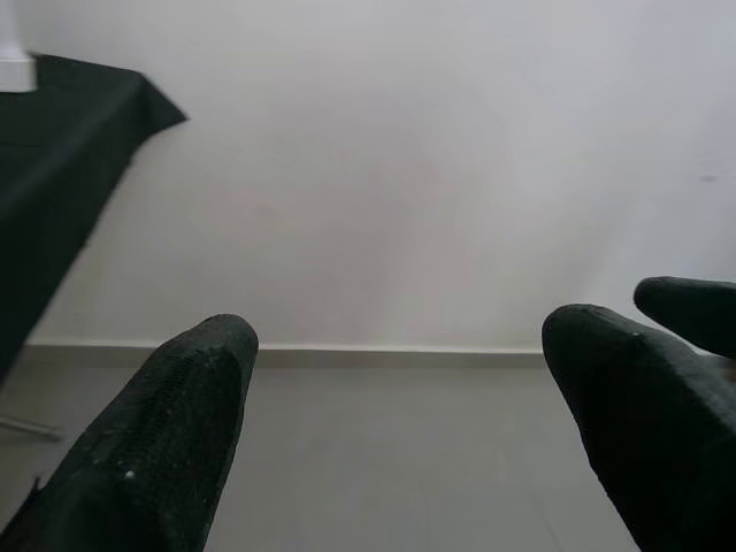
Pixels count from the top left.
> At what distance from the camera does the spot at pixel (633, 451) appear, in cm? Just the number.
7.2
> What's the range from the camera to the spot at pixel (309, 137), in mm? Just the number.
823
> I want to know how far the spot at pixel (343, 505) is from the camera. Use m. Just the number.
0.864
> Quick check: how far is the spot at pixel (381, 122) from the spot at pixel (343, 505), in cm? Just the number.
70.1
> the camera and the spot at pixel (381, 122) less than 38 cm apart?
No
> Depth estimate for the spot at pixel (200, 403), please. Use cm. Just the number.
7.2
